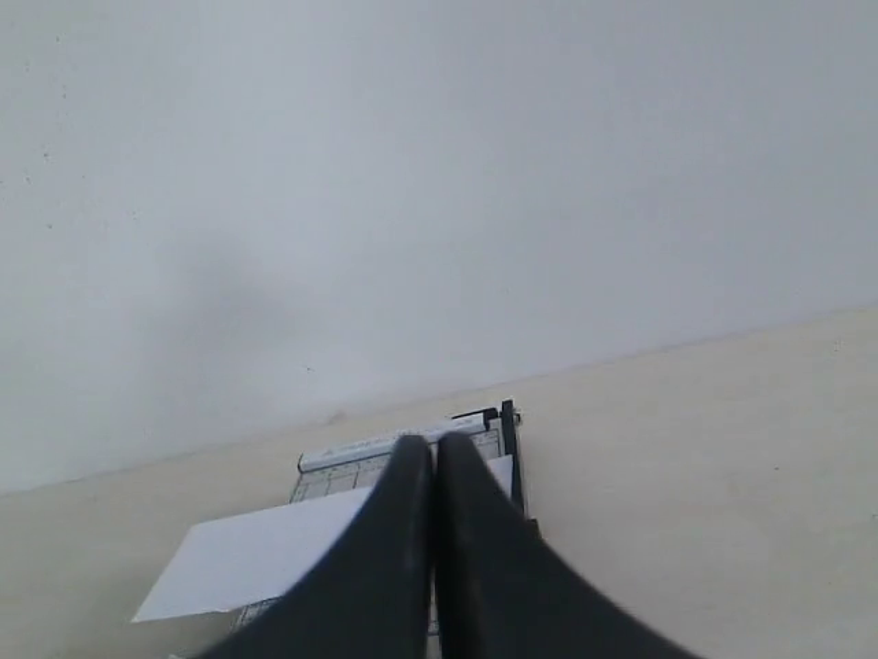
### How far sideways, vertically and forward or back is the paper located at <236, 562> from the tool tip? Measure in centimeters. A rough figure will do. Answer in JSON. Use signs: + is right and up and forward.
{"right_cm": -14, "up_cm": -27, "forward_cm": 29}

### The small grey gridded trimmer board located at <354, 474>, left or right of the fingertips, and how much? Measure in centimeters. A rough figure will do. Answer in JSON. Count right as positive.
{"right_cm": -6}

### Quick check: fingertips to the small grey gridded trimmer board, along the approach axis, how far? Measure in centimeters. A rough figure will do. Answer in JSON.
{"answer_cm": 36}

